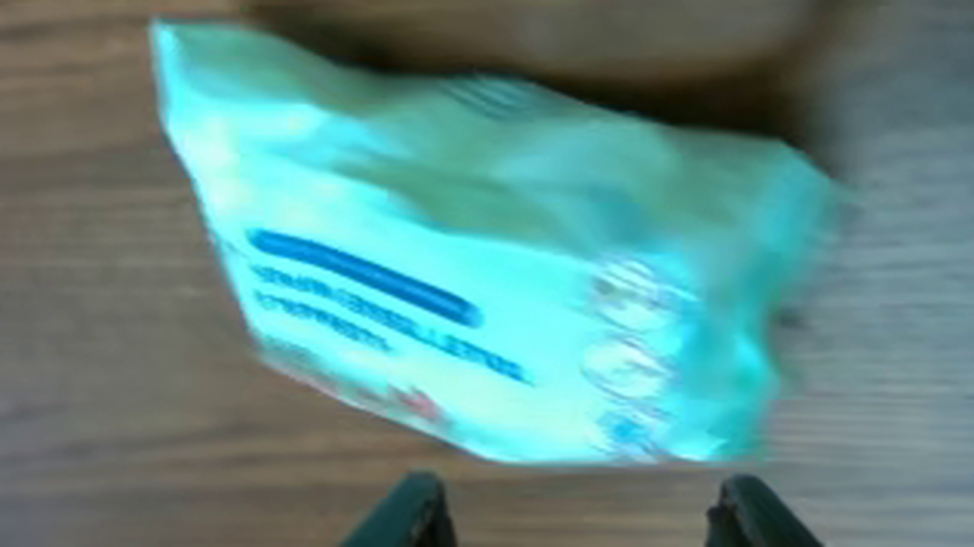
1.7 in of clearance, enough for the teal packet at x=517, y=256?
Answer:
no
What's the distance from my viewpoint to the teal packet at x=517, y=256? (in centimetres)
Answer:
roughly 15.1 cm
